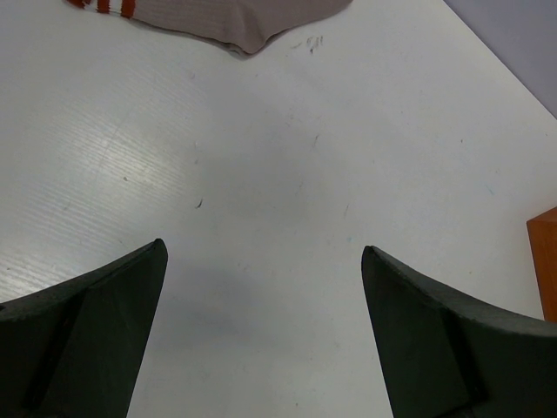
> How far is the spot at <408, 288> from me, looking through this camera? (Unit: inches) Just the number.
3.8
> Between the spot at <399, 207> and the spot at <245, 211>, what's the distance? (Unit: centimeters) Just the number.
19.6
